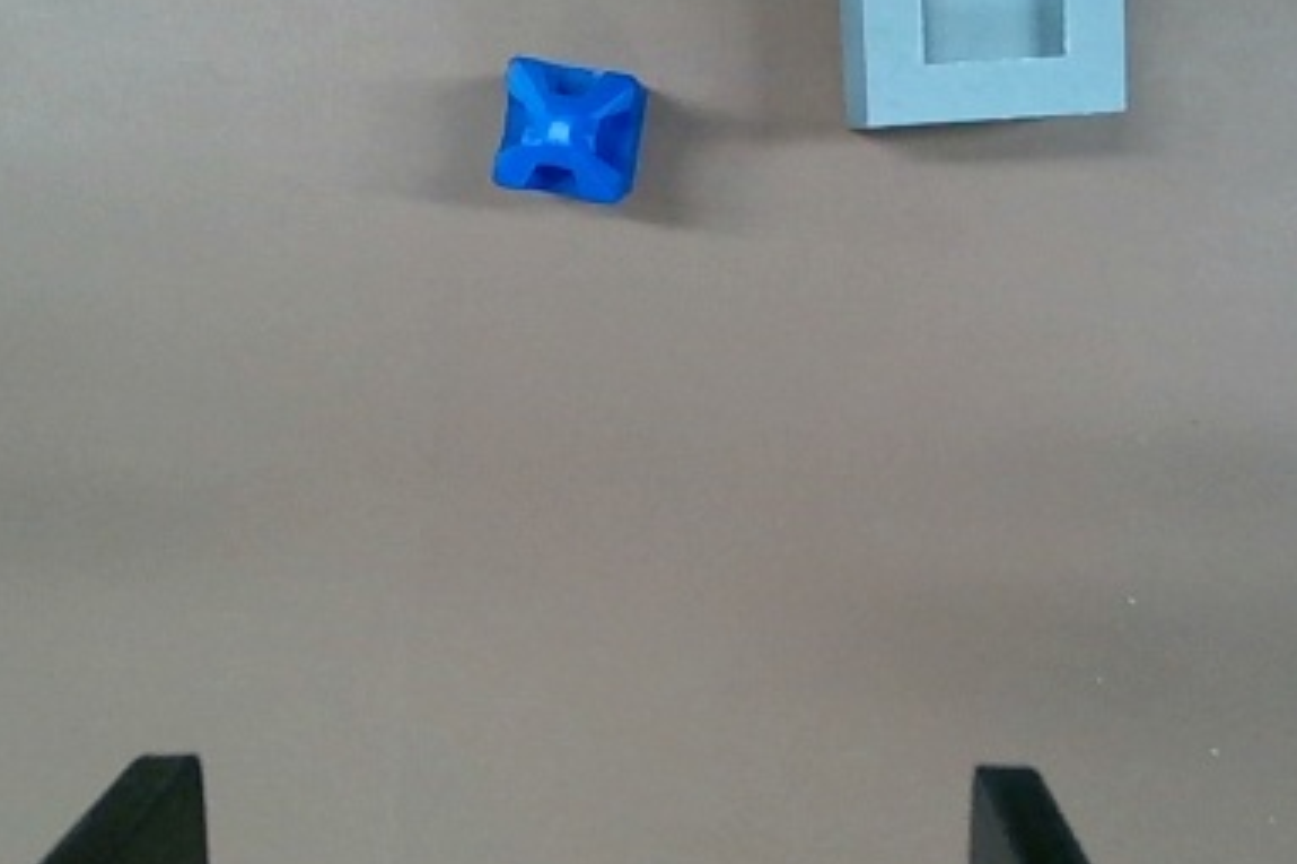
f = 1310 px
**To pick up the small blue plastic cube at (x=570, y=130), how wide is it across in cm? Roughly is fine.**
In reality, the small blue plastic cube at (x=570, y=130) is 5 cm wide.

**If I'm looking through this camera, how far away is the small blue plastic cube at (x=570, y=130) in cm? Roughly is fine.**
The small blue plastic cube at (x=570, y=130) sits 45 cm from the camera.

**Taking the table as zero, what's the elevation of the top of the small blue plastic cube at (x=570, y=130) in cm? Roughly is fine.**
Measured up from the table, the highest point of the small blue plastic cube at (x=570, y=130) is at 9 cm.

